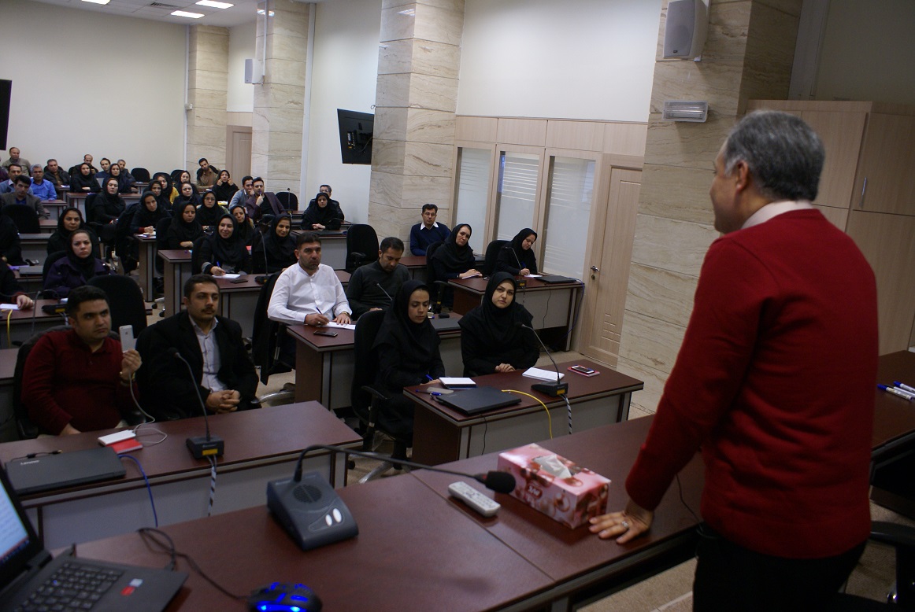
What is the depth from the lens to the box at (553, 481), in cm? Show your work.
Edge pixels: (498, 458), (606, 510)
Real span across the line of sight ≈ 28.5 cm
Span in the image = √((606 − 498)² + (510 − 458)²) = 120 px
Focal length ≈ 690 px
Depth = focal length × real span ÷ span in the image = 690 × 28.5 ÷ 120 = 163.9 cm
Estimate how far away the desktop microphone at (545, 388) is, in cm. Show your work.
Edge pixels: (525, 324), (566, 400)
Real span across the line of sight ≈ 49.9 cm
Span in the image = √((566 − 525)² + (400 − 324)²) = 86 px
Depth = focal length × real span ÷ span in the image = 690 × 49.9 ÷ 86 = 400.4 cm
